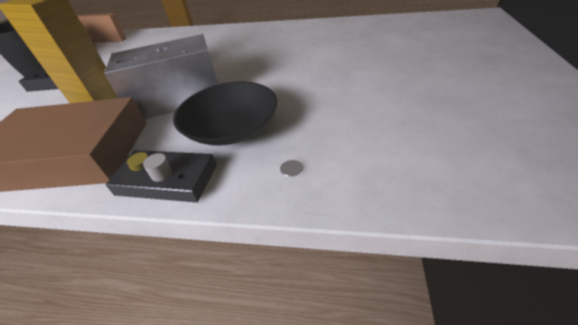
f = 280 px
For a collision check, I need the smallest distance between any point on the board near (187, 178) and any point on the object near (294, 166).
6.8 centimetres

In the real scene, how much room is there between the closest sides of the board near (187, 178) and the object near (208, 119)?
1.0 centimetres

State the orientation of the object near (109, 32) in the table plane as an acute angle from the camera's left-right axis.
11°

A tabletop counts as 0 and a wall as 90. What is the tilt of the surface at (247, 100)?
42°

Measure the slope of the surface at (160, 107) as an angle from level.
90°

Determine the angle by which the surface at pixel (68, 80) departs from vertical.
0°

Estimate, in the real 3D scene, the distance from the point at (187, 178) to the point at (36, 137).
17.7 centimetres

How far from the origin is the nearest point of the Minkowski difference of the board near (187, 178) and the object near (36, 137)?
1.3 centimetres

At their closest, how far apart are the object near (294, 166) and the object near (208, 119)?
4.3 centimetres

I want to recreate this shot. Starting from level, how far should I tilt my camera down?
43°

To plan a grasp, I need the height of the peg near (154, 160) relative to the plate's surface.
1.7 centimetres

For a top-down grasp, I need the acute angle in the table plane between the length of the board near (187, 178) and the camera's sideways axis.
10°

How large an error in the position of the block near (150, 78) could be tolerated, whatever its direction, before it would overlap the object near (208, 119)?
1.3 centimetres

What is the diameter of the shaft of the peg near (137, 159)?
2.0 centimetres

